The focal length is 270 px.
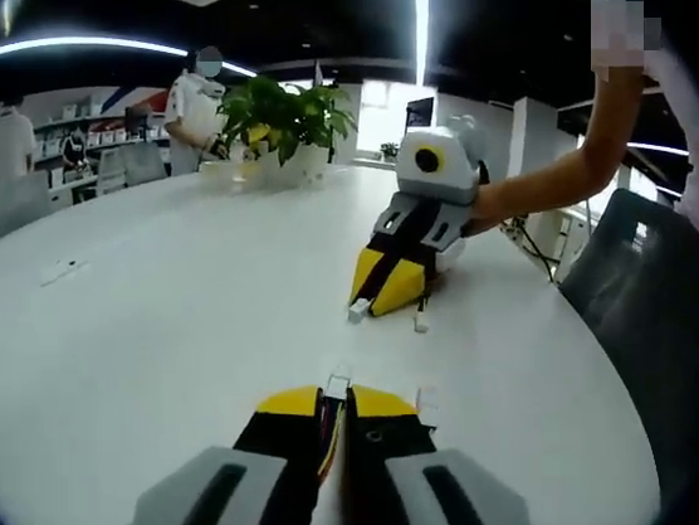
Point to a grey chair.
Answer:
(656, 291)

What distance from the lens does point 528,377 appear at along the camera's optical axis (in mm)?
137

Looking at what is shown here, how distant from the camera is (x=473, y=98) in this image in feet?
14.01

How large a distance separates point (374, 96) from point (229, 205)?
17.864 ft

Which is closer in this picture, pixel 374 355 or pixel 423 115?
pixel 374 355

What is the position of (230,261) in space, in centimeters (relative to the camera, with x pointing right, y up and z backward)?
(-12.2, 0.1, -25.3)

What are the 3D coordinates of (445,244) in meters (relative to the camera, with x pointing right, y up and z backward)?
(0.079, 0.014, -0.207)

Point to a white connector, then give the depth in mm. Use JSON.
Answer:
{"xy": [357, 311], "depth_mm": 184}

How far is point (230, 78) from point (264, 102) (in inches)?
212.90

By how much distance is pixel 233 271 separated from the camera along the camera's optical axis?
236 millimetres

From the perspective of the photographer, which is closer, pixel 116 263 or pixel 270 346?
pixel 270 346

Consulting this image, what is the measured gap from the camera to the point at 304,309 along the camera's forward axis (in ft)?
0.64

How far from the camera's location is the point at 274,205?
481 millimetres

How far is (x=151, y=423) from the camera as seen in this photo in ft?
0.27

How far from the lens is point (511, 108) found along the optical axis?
4.11m

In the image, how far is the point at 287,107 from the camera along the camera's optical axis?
1.822 feet

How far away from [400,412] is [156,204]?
610 millimetres

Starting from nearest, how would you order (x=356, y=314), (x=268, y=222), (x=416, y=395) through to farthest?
(x=416, y=395), (x=356, y=314), (x=268, y=222)

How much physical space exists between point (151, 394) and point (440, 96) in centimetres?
591.6

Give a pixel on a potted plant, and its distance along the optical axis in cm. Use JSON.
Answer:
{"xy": [284, 121], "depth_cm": 56.5}

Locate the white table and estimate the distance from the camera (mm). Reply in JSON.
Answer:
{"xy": [165, 316], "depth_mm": 159}
